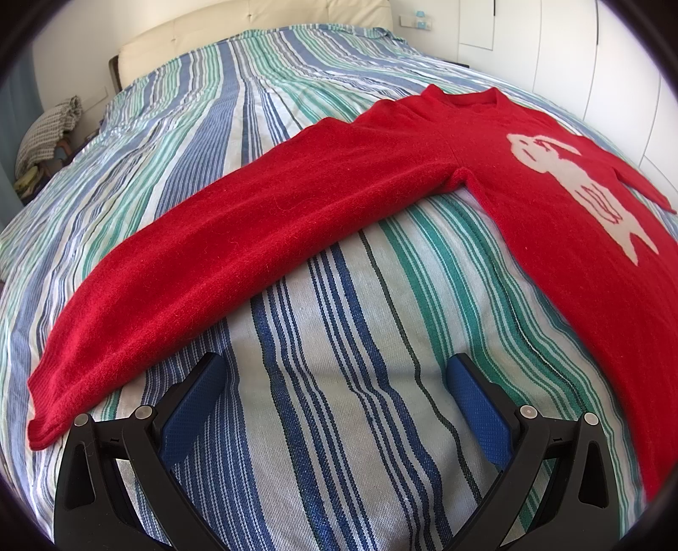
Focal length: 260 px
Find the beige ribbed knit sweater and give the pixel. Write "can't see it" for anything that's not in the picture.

can't see it

How far into the scene is the surface at (461, 417), counting from the camera?

2.9 inches.

Locate the striped bedspread and estimate the distance from the camera (inches). Write "can't see it" for anything that's not in the picture.

(339, 382), 3.3 inches

Find the red sweater. Give the pixel, then the depth in inches. Write "can't see it" for anything that's not in the picture.

(530, 178), 5.8 inches

